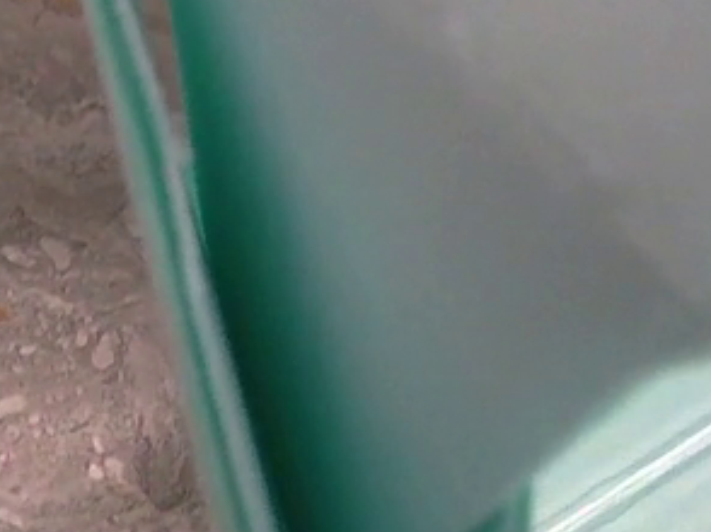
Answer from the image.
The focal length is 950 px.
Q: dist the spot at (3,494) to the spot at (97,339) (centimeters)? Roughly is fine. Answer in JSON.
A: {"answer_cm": 3}
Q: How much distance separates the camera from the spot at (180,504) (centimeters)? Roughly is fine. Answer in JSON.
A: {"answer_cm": 15}
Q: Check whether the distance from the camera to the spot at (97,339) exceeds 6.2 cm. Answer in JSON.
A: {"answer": true}
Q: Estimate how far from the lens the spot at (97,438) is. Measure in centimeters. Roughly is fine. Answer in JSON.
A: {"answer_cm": 15}
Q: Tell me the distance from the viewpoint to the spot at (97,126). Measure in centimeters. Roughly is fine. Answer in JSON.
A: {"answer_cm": 14}
